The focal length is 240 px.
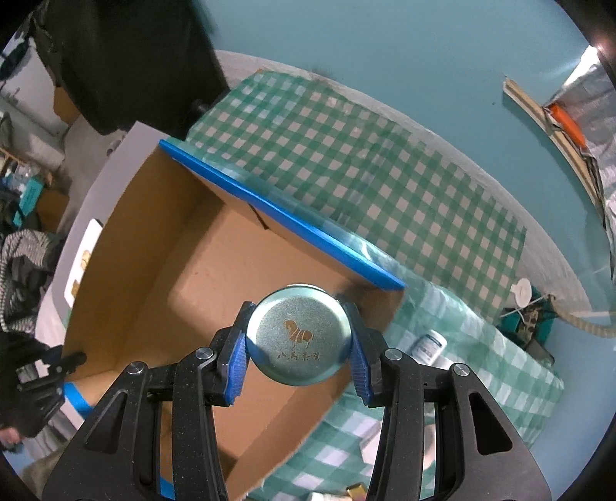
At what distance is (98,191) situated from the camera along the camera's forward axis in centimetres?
28.6

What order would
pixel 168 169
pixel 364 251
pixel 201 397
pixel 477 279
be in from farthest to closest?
pixel 477 279
pixel 364 251
pixel 168 169
pixel 201 397

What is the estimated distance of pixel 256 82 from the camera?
69.0 cm

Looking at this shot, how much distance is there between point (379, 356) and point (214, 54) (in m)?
1.159

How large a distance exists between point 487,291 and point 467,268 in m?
0.105

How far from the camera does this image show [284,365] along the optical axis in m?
0.086

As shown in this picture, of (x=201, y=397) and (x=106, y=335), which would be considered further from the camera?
(x=106, y=335)

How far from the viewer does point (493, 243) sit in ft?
1.794

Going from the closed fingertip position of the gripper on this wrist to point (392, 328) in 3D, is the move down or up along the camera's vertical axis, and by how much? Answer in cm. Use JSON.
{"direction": "down", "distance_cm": 4.8}

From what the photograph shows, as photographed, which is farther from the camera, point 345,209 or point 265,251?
point 345,209

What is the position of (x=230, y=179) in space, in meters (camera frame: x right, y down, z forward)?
(-0.045, -0.046, 0.148)

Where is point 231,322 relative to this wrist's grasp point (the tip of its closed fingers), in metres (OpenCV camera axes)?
(-0.073, 0.042, 0.110)

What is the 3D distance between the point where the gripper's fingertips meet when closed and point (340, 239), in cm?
13.4

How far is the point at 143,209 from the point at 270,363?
18.7 centimetres

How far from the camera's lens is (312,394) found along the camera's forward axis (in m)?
0.168

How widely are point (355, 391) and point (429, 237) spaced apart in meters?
0.497

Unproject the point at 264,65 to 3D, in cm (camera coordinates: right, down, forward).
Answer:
(-12.8, -69.5, 69.5)

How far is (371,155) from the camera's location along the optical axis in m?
0.601

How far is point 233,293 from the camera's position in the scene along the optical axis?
0.245 metres

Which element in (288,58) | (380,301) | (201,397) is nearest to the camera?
(201,397)

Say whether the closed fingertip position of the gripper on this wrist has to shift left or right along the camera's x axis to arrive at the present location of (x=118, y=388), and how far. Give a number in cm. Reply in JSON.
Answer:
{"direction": "left", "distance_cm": 5.9}

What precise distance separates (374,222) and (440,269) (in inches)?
8.94

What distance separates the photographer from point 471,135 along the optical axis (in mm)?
467

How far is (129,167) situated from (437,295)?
462 mm

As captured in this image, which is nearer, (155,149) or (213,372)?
(213,372)

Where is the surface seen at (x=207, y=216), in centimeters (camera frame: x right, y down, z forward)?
(-10.6, -3.8, 26.1)

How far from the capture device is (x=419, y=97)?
487 mm
